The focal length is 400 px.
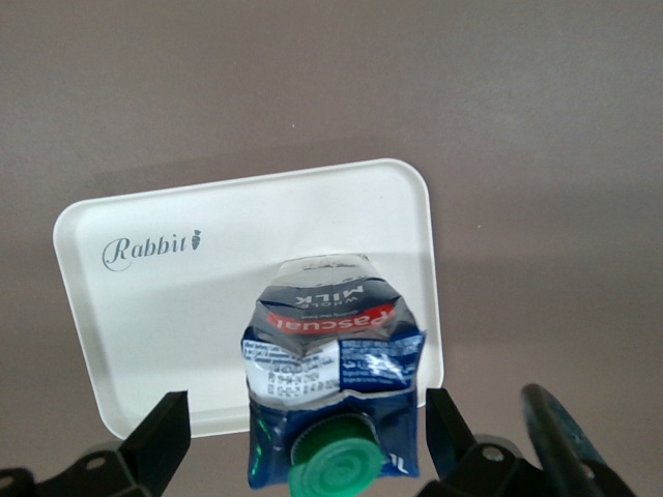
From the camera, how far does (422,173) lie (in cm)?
32.6

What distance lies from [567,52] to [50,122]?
0.41 metres

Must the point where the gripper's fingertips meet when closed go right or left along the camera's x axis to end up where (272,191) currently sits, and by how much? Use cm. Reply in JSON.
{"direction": "left", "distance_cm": 3.8}

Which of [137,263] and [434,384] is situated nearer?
[137,263]

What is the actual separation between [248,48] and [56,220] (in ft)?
0.69

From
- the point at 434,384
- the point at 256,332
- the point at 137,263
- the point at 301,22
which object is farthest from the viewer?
the point at 434,384

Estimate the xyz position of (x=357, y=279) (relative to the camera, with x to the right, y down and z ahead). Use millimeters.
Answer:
(15, 18, 255)

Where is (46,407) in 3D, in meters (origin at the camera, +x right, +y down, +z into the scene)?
(-0.261, 0.143, 0.360)

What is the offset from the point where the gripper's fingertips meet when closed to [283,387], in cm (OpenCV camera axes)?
(-0.9, -0.6, -0.7)

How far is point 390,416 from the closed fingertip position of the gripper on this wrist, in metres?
0.04

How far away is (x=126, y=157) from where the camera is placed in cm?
32.1

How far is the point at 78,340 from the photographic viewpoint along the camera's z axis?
1.131 ft

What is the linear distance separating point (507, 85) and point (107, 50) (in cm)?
31.1

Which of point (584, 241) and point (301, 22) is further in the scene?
point (584, 241)

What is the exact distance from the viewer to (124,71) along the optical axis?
30.8cm

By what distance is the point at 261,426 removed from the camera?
160mm

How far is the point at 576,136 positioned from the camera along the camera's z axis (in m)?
0.32

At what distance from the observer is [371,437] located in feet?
0.49

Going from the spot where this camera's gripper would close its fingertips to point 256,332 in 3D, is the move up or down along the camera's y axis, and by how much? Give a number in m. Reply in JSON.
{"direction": "up", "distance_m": 0.023}

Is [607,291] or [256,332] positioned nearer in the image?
[256,332]

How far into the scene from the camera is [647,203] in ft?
1.09

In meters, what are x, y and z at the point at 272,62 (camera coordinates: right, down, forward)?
(-0.047, -0.145, 0.308)

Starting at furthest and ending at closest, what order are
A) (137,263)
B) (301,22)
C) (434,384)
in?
(434,384) > (137,263) > (301,22)

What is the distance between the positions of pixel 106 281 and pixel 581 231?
0.40 m

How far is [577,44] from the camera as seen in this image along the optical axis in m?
0.31

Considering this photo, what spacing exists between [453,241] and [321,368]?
0.703ft

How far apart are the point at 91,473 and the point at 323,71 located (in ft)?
0.96
